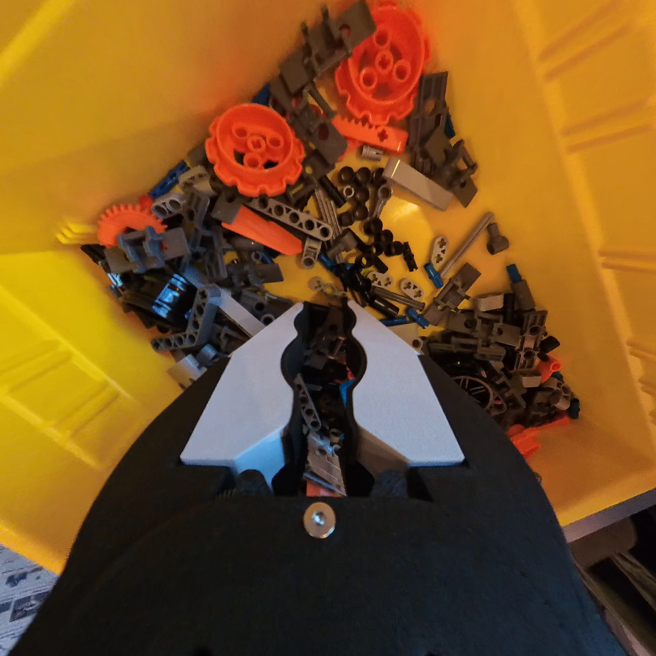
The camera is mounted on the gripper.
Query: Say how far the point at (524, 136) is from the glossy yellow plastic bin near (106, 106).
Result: roughly 141 millimetres
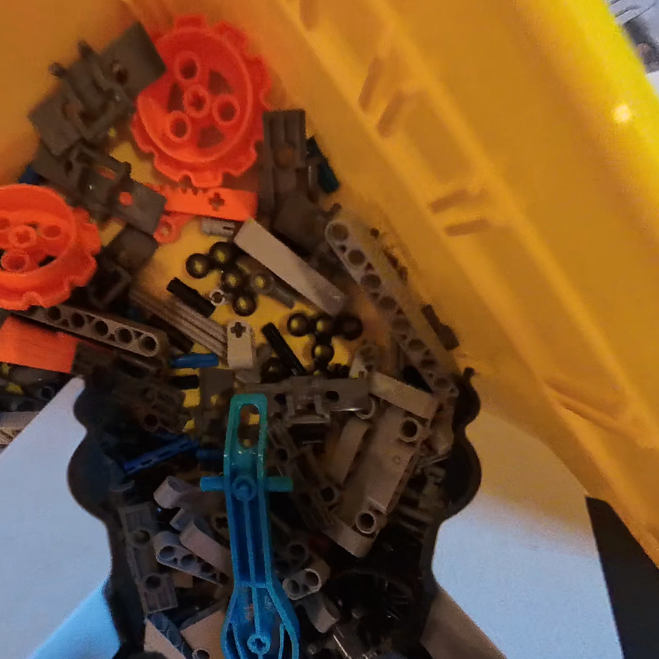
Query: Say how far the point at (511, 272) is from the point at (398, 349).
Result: roughly 59 millimetres
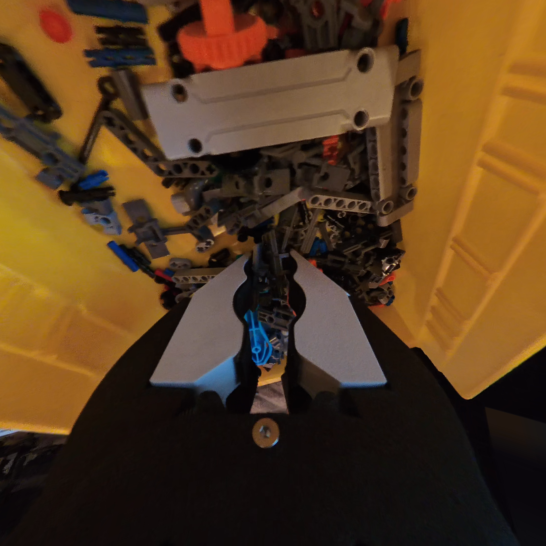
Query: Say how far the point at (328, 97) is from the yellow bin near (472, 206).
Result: roughly 76 millimetres
